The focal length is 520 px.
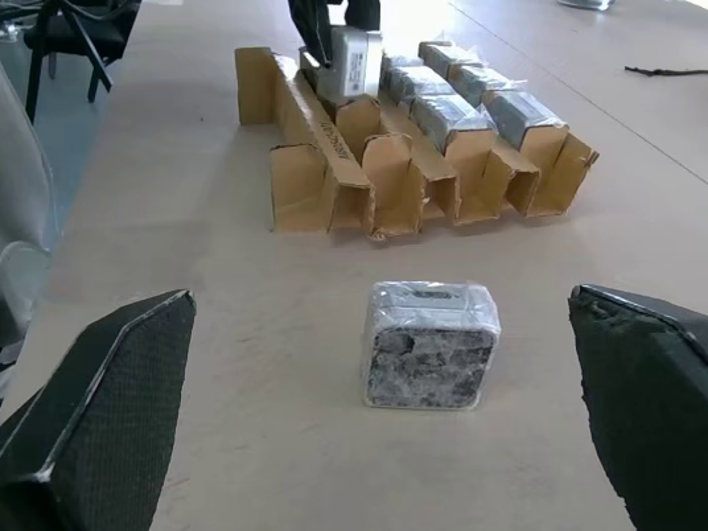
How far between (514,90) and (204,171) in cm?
19.2

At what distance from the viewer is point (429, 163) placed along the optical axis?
0.271 m

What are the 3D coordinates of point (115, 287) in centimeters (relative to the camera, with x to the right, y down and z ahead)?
(-10.7, 1.0, 22.9)

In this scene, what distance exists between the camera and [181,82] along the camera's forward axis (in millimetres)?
412

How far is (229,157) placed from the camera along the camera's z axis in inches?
12.75

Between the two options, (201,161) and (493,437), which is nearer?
(493,437)

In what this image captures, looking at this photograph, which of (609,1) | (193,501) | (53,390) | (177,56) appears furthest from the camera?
(609,1)

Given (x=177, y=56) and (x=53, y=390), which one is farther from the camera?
(x=177, y=56)

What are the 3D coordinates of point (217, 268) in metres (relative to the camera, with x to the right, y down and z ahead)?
(-0.064, 0.001, 0.241)

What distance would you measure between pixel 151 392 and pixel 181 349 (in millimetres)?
16

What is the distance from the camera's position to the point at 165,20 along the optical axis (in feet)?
1.819

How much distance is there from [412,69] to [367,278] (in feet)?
0.530

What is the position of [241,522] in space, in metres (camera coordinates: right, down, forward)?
(-0.033, 0.076, 0.152)

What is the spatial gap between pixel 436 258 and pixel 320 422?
0.352ft

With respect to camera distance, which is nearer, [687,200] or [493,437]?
[493,437]

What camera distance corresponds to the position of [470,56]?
0.361 meters

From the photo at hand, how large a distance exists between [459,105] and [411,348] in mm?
171

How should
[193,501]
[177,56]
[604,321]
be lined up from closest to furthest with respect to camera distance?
[604,321] → [193,501] → [177,56]

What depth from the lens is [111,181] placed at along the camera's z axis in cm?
29.4

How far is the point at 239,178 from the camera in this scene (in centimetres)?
30.4

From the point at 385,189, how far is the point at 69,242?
0.161 m

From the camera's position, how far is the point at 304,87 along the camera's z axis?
0.327 m

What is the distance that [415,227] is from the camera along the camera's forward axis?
26.9cm
